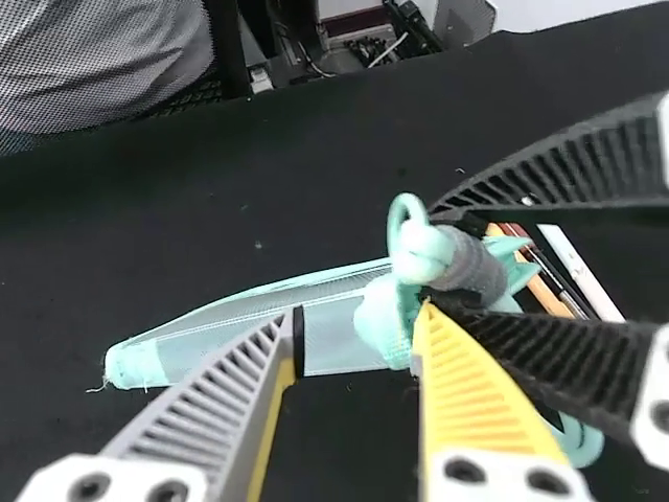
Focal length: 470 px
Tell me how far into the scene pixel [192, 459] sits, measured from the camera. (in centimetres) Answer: 8.1 centimetres
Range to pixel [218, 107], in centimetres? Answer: 46.5 centimetres
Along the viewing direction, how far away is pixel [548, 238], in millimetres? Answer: 354 millimetres
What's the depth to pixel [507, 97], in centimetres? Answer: 44.3 centimetres
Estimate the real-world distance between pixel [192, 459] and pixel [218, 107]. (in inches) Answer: 16.9 inches
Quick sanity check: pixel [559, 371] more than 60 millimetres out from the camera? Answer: yes
